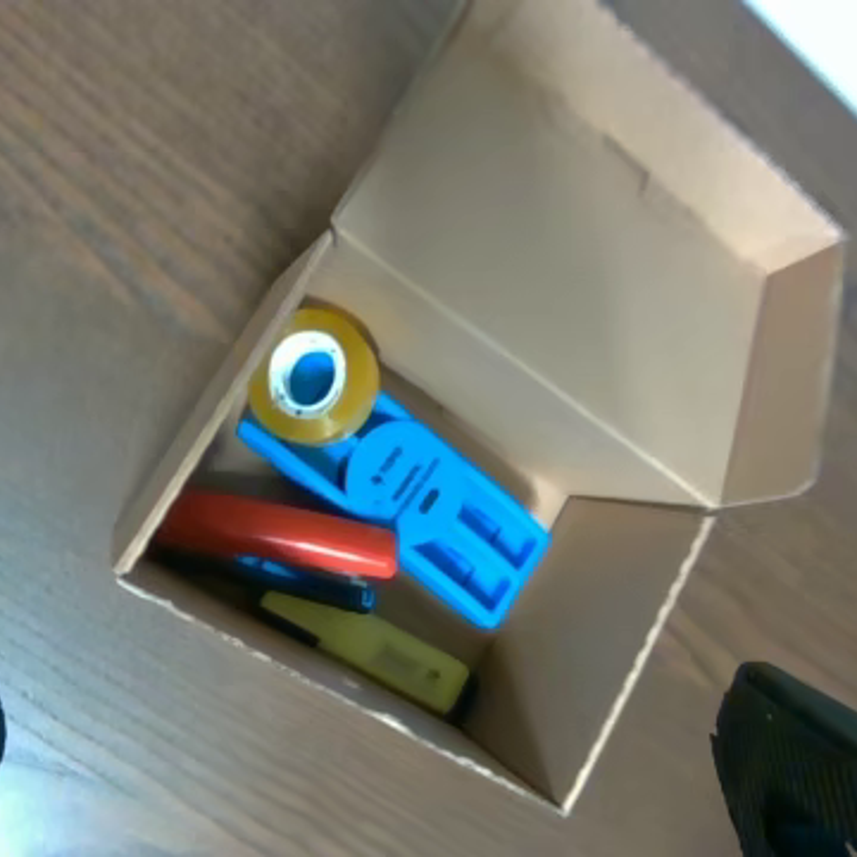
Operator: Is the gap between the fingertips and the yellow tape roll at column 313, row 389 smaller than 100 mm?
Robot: no
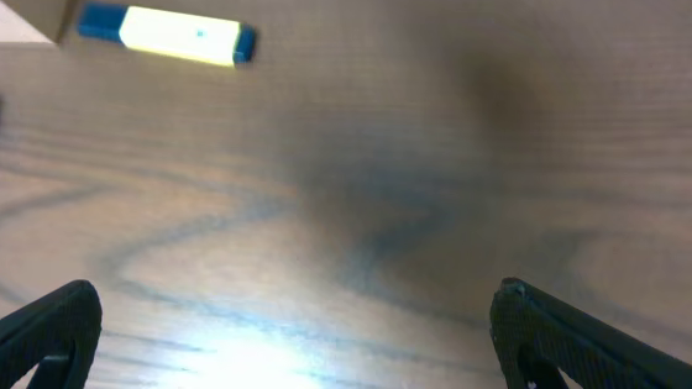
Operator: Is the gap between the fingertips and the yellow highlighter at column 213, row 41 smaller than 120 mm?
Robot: no
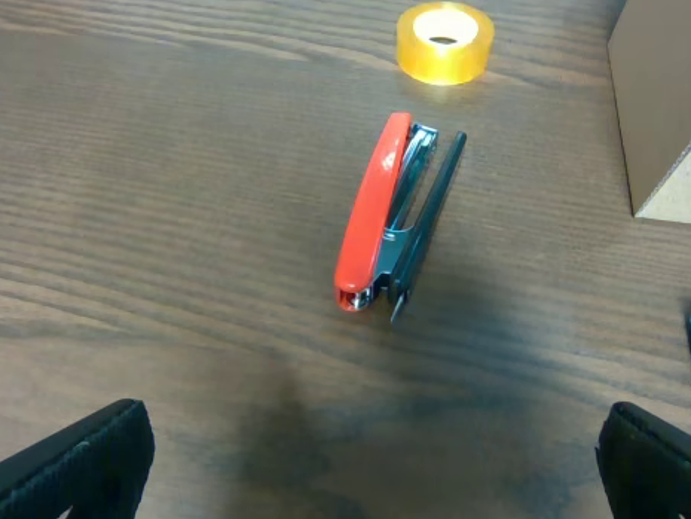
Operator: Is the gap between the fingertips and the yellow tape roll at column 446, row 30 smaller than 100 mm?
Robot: no
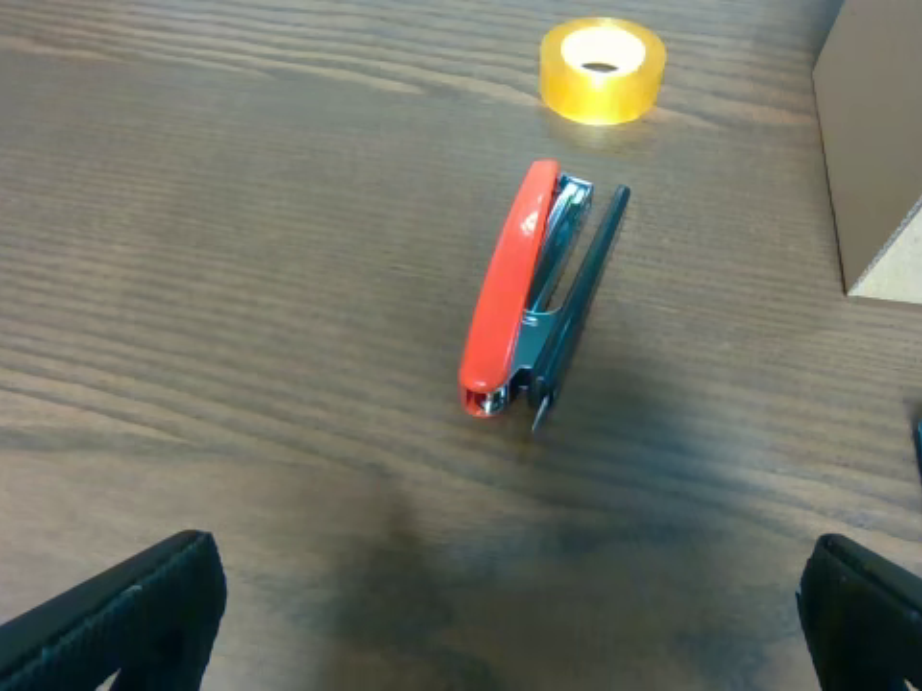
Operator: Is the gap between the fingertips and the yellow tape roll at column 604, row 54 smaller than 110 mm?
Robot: no
